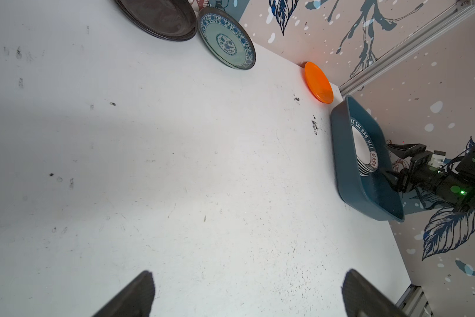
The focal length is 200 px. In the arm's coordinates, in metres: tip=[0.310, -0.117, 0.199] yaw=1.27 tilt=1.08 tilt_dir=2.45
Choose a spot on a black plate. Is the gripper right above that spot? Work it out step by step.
Black plate: pixel (161, 13)
Where the gripper would land: (150, 280)
Error right in the image ≈ -0.071 m (measured in the arm's xy plane; from this camera angle, the point appears right of the landing spot)
Error up in the image ≈ 0.403 m
Image right, in the arm's axes = (cos(yaw), sin(yaw)) = (cos(1.27), sin(1.27)) = (0.296, 0.955)
Image up, in the arm's axes = (-sin(yaw), cos(yaw)) = (-0.955, 0.296)
Move = error right × image right + error up × image up = -0.071 × (0.296, 0.955) + 0.403 × (-0.955, 0.296) = (-0.406, 0.051) m
Goal = tip + move = (0.310, -0.117) + (-0.406, 0.051) = (-0.096, -0.066) m
Length of the move = √((-0.406)² + 0.051²) = 0.409 m
Lined up (within 0.02 m)? 0.409 ≥ 0.02, so no
